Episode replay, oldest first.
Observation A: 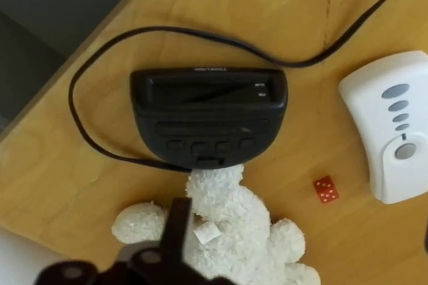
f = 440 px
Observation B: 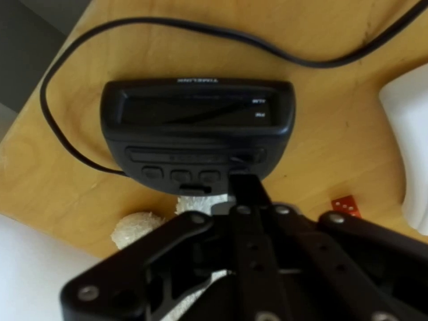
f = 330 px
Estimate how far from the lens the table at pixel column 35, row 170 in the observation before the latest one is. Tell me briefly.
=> Maybe 33.2 cm.
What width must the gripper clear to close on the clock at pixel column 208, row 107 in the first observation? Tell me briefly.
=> Roughly 9.1 cm.
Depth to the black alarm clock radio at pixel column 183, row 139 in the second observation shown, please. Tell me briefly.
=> I'd estimate 15.9 cm.
